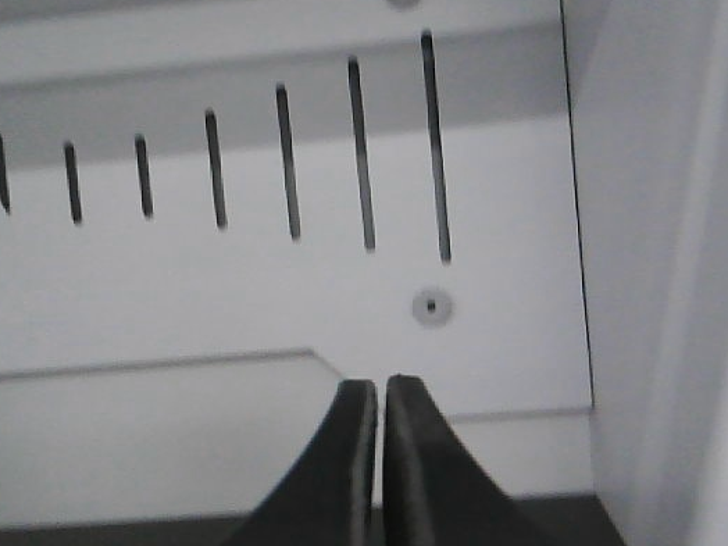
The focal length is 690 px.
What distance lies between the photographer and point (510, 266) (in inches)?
35.34

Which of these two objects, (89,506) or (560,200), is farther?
(89,506)

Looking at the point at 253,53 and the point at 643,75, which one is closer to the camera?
the point at 643,75

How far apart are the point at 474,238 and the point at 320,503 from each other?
0.83 m

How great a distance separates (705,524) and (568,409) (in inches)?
14.40

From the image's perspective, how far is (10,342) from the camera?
3.217 ft

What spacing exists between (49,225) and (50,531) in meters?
0.45

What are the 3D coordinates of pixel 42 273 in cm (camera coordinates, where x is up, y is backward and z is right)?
(0.0, -96.5, -44.2)

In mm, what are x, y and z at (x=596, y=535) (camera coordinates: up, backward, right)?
(-316, -838, 280)

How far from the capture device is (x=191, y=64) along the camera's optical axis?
3.014ft

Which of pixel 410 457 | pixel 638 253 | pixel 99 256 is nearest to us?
pixel 410 457

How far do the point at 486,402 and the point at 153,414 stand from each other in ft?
1.53

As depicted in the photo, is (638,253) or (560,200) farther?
(560,200)

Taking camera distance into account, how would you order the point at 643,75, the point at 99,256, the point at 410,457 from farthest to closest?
1. the point at 99,256
2. the point at 643,75
3. the point at 410,457

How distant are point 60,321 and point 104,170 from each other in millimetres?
219

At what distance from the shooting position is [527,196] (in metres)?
0.89

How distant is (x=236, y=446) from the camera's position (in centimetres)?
98.4

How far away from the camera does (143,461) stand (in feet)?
3.28

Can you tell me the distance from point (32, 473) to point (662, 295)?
0.89m

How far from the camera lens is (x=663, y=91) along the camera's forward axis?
55.0 centimetres

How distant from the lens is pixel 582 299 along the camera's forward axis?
0.89 m

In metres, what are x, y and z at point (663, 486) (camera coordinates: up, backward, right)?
(-0.197, -0.638, 0.275)

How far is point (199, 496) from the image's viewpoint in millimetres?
1000
